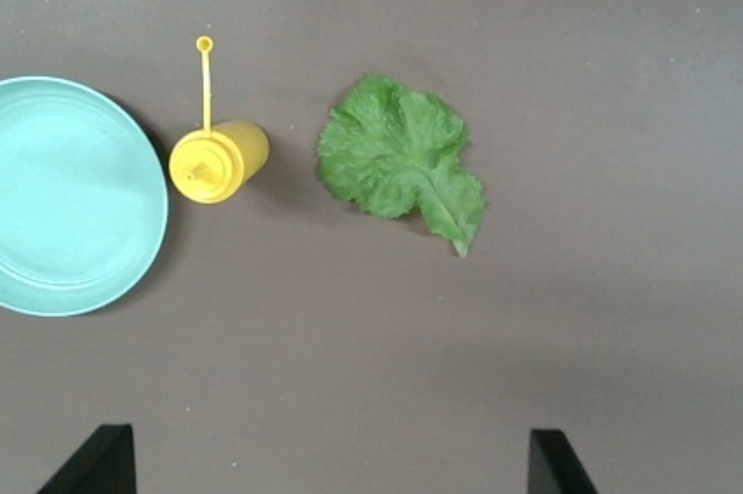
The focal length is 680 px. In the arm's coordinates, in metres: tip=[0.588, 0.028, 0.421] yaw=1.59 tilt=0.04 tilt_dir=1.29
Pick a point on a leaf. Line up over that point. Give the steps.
Leaf: pixel (390, 143)
Spot straight below the gripper: (346, 207)
Offset right in the picture: about 0.036 m
Offset up in the picture: about 0.055 m
Picture right, in the arm's axes = (cos(yaw), sin(yaw)) = (cos(1.59), sin(1.59)) = (-0.019, 1.000)
Picture up, in the arm's axes = (-sin(yaw), cos(yaw)) = (-1.000, -0.019)
Move = offset right * picture right + offset up * picture up = 0.036 * (-0.019, 1.000) + 0.055 * (-1.000, -0.019) = (-0.056, 0.035) m
Goal = tip + move = (0.588, 0.028) + (-0.056, 0.035) = (0.532, 0.063) m
Length of the move = sqrt((-0.056)^2 + 0.035^2) = 0.066 m
Lined up already (within 0.02 m)? 0.066 >= 0.02, so no
